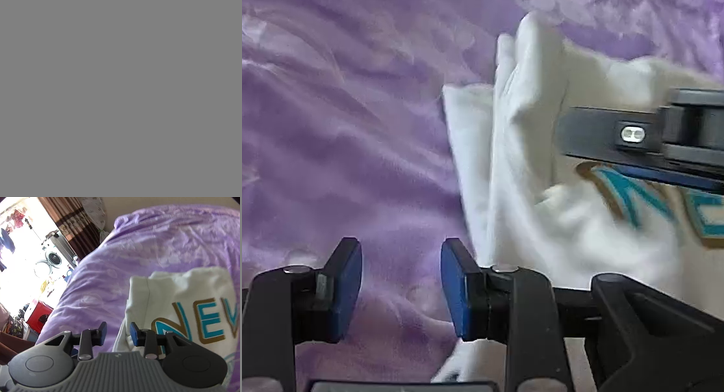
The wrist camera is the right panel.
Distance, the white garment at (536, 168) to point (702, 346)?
The direct distance between the white garment at (536, 168) and point (702, 346) works out to 188 mm.
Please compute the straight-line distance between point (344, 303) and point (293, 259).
Between point (344, 303) and point (293, 259), the distance is 101 mm.
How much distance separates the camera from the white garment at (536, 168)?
Measured from the camera, the white garment at (536, 168) is 257 mm away.
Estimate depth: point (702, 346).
Looking through the camera, point (702, 346) is about 74 mm away.
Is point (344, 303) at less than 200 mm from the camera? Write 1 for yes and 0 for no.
1
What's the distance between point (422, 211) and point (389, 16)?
The 3D distance between point (422, 211) and point (389, 16) comes to 158 mm.
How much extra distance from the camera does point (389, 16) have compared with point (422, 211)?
Measured from the camera, point (389, 16) sits behind point (422, 211) by 73 mm.
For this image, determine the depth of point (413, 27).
From where the picture was taken, point (413, 27) is about 330 mm away.
